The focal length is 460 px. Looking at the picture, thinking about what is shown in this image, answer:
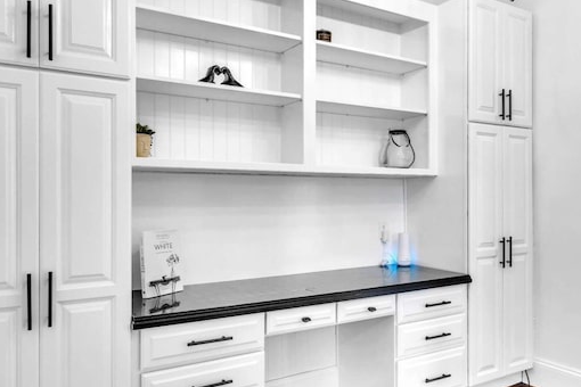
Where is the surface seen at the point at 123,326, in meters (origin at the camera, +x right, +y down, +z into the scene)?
(-0.67, 0.53, 1.89)

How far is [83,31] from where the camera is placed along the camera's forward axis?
186cm

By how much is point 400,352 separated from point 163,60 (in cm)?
203

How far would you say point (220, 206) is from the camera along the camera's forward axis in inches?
104

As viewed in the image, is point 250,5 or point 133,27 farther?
point 250,5

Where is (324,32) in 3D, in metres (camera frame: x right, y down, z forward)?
(0.20, -0.94, 2.70)

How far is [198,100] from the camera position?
8.40 ft

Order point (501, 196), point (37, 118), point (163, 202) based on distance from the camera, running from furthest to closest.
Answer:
1. point (501, 196)
2. point (163, 202)
3. point (37, 118)

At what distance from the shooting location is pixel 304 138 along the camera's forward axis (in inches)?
99.0

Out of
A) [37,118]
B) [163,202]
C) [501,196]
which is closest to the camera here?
[37,118]

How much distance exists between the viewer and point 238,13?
2648 mm

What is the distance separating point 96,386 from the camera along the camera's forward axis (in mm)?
1841

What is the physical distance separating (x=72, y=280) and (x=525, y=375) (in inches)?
114

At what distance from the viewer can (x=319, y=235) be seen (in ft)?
9.62

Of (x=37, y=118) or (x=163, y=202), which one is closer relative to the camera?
(x=37, y=118)

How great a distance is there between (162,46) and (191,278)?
1.24 meters

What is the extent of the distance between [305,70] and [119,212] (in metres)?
1.25

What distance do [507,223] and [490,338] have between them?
2.43 feet

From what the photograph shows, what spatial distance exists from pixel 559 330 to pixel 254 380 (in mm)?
2069

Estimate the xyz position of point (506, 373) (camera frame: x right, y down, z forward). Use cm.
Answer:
(140, 117, 292)

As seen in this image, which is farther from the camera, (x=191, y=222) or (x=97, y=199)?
(x=191, y=222)

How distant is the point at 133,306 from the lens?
6.85ft

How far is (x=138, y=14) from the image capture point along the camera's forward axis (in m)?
2.23
